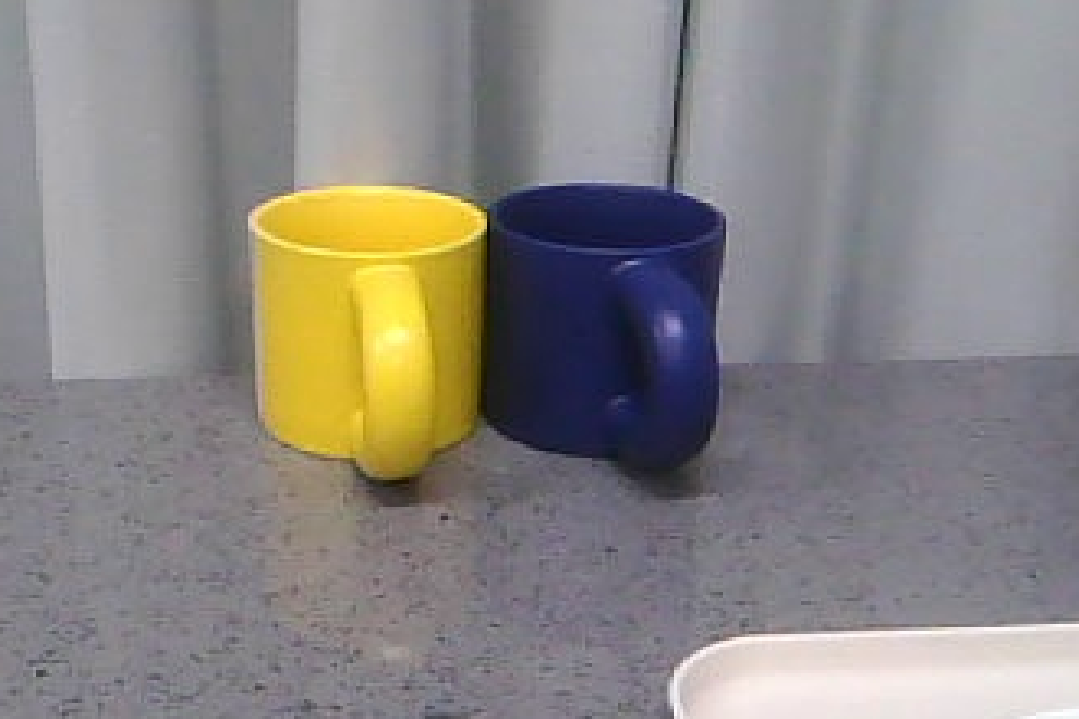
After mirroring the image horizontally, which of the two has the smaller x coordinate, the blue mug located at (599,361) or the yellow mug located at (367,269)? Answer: the blue mug
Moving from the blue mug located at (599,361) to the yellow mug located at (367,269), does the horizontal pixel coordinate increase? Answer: no
